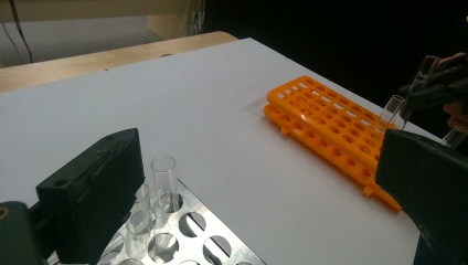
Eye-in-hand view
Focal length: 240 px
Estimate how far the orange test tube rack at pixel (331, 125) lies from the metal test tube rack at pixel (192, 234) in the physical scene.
0.253 m
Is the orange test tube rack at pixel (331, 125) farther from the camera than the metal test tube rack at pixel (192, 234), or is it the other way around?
the orange test tube rack
